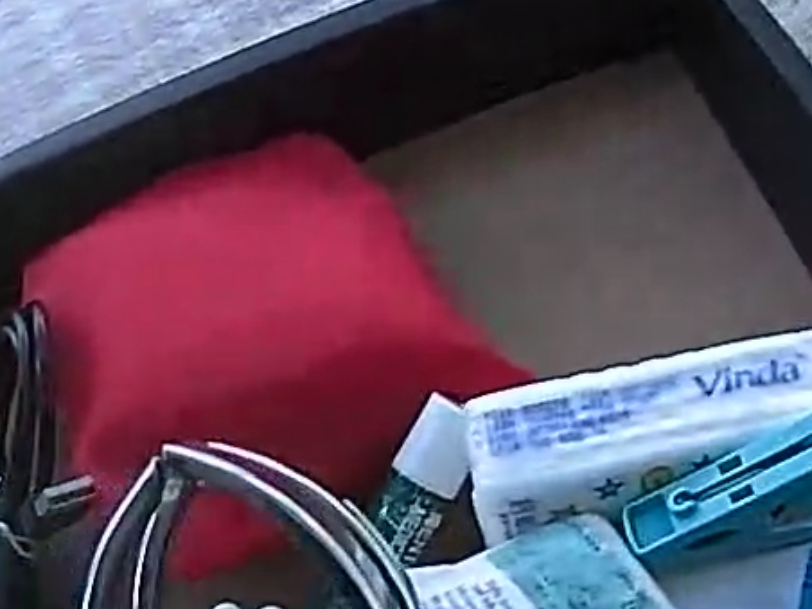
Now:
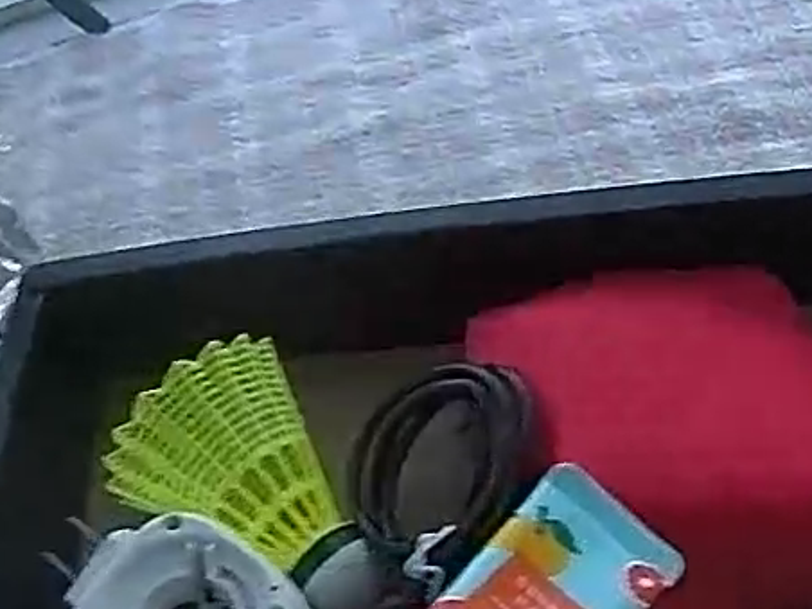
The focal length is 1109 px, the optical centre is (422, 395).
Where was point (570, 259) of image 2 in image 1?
[116, 179]
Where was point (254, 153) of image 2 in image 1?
out of view
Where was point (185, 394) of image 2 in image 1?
out of view
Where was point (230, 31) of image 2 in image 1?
out of view
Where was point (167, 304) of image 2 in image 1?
out of view
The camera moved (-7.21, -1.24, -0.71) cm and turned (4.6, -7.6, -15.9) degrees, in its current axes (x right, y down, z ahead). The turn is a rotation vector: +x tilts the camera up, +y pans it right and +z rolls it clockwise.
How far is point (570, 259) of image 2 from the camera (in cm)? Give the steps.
Same point in image 1: (116, 179)
Lens distortion: too large to triangulate
Estimated depth ≈ 31.7 cm
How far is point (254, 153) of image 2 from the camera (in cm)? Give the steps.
Same point in image 1: out of view, so can't triangulate
Estimated depth ≈ 42.3 cm
